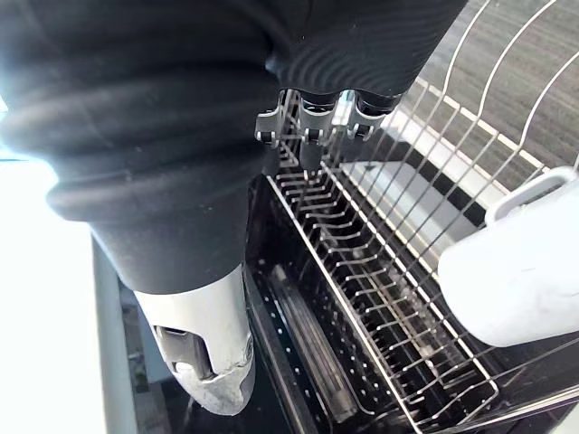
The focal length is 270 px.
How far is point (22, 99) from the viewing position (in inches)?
1.64

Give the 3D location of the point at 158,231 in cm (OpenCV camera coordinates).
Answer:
(-2.5, 0.1, 5.6)

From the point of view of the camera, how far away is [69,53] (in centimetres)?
3.7

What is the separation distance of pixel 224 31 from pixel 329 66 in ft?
0.142

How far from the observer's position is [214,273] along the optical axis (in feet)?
0.221

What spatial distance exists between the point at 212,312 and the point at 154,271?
19 millimetres

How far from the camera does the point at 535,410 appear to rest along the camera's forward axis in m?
0.149

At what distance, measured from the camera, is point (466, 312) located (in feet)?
0.526

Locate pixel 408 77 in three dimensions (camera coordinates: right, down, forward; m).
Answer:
(0.040, -0.048, 0.088)

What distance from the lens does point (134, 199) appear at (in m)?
0.050

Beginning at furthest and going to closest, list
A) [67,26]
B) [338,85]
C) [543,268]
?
[543,268] > [338,85] > [67,26]

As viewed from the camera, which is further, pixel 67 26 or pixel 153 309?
pixel 153 309

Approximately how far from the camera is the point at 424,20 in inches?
2.55

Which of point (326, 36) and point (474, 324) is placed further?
point (474, 324)

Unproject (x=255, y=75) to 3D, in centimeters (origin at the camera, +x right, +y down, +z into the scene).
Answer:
(-0.5, -2.8, 5.0)

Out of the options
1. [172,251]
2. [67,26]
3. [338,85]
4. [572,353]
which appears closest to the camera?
[67,26]

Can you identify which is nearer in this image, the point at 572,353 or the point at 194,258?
the point at 194,258

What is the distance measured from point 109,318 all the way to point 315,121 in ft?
0.619

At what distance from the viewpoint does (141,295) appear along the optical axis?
71 mm

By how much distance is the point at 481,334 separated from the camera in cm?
15.6

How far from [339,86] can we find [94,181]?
75 millimetres

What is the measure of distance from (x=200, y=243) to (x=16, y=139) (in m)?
0.035

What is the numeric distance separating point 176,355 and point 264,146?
62 mm
